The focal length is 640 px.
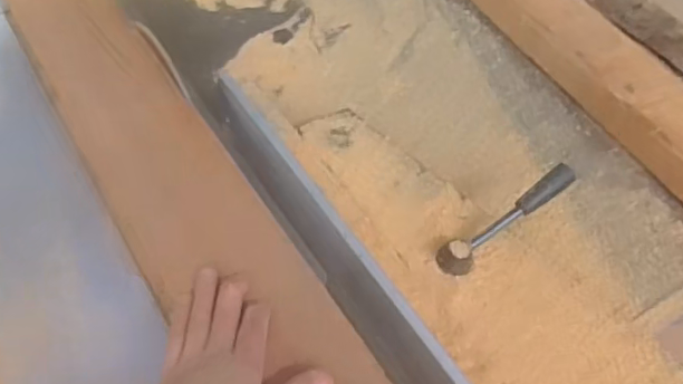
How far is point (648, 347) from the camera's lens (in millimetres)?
585

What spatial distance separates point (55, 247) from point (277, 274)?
0.254 metres

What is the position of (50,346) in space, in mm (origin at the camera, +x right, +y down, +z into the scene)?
(-270, 144, 599)

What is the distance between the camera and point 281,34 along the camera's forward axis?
3.017 ft

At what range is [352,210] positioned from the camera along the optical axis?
660mm

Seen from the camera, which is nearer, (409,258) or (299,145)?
(409,258)

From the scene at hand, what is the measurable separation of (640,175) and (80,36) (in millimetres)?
714

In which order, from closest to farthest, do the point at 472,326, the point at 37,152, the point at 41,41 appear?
the point at 472,326 → the point at 37,152 → the point at 41,41

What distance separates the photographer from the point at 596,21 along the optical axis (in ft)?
2.937

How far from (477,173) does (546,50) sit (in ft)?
0.851

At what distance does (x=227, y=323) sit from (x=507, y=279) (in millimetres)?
267

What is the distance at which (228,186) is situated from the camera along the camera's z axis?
0.660 m

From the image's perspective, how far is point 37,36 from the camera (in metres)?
0.829

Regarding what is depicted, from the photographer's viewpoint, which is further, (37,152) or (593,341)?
(37,152)

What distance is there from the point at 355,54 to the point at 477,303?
1.450ft

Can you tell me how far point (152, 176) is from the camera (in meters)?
0.683

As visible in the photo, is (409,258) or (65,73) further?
(65,73)

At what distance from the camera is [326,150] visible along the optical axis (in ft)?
2.329

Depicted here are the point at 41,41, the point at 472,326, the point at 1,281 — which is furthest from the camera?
the point at 41,41

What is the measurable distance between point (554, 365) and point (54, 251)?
0.502 meters

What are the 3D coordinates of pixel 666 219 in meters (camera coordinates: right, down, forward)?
(0.381, 0.032, 0.756)

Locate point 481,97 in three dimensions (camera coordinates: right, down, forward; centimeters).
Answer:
(18.8, -12.6, 86.4)

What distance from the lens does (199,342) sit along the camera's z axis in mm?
529
